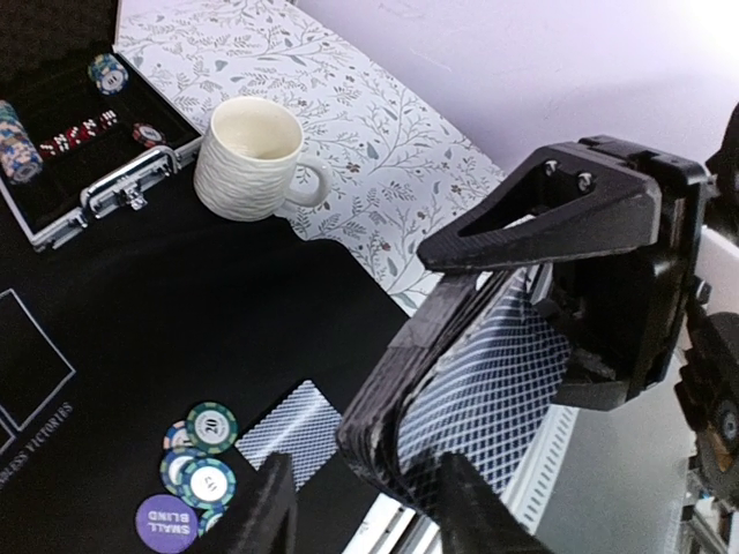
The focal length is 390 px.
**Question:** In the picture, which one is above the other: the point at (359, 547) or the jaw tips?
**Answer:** the jaw tips

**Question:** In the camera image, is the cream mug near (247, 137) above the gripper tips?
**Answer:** yes

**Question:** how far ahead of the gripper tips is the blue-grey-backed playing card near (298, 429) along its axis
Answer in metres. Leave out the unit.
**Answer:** 0.152

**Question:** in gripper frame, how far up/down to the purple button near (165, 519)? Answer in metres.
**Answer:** down by 0.171

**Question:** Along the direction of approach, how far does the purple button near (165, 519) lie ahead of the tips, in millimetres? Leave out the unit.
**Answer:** 59

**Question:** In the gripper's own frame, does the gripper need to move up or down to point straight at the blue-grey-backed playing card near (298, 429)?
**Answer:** down

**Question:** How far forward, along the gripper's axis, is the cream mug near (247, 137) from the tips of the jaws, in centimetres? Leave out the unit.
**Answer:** 33.0

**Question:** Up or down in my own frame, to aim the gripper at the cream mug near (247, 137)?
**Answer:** up

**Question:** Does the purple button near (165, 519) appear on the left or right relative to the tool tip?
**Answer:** left

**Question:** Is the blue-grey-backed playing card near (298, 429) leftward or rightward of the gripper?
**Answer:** left

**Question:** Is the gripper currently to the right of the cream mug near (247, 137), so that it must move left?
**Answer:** yes

